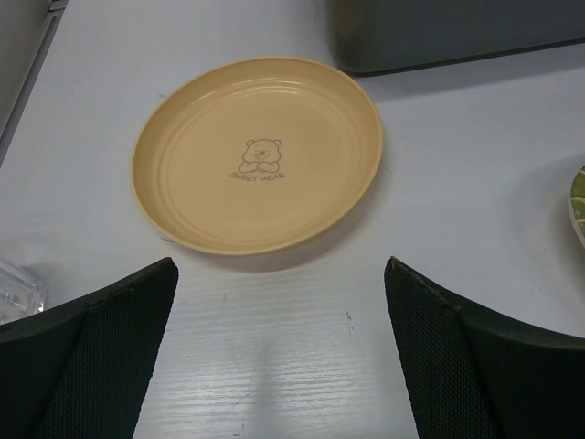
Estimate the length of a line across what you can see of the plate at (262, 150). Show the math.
True size: about 19.4 cm
Edges: (130, 176), (382, 134)
Size in pixels = sqrt((382 - 130)^2 + (176 - 134)^2) = 255 px
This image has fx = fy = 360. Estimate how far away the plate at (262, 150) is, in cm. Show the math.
Depth = focal length * true size / size in pixels = 360 * 19.4 / 255 = 27.4 cm
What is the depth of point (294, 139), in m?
0.302
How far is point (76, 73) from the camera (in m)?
0.401
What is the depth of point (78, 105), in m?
0.371
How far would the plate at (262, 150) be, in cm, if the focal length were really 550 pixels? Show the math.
Depth = focal length * true size / size in pixels = 550 * 19.4 / 255 = 41.8 cm
